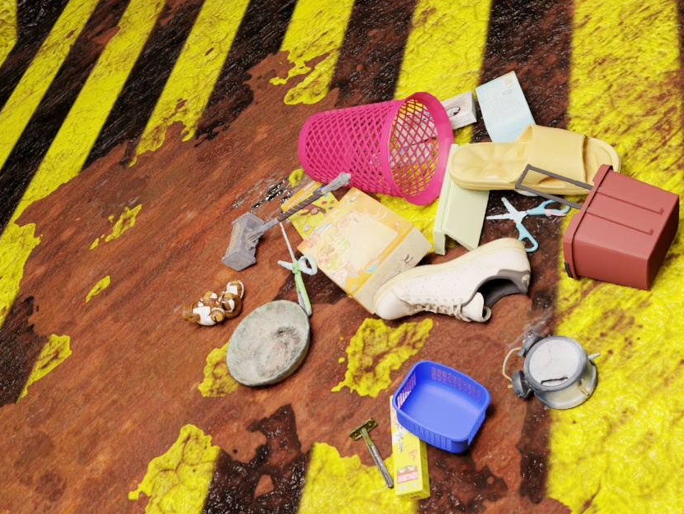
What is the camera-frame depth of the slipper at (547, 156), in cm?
113.6
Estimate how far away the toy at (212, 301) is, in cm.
133.1
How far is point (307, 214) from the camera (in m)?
1.35
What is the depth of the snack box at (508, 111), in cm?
127.3
